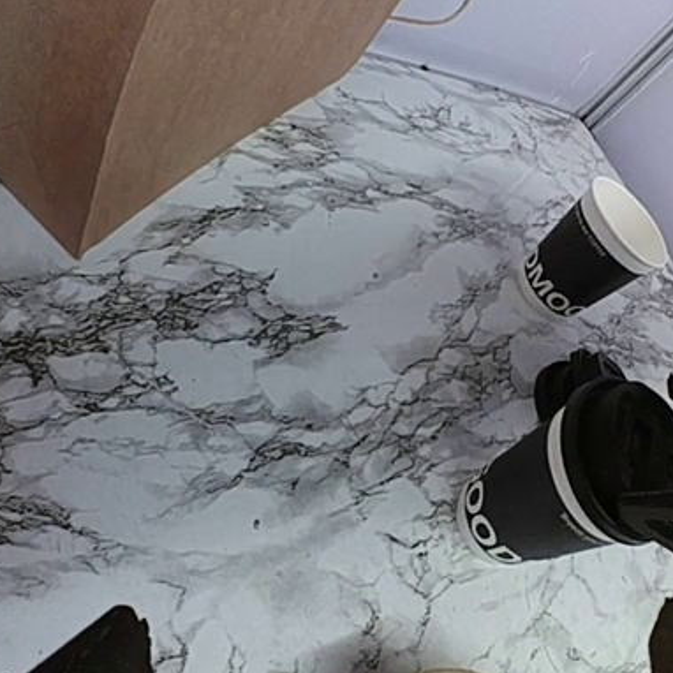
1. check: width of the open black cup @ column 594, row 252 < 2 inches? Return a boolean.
false
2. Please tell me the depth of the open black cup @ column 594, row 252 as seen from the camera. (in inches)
17.3 inches or so.
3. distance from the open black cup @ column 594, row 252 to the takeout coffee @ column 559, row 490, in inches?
It's about 9.1 inches.
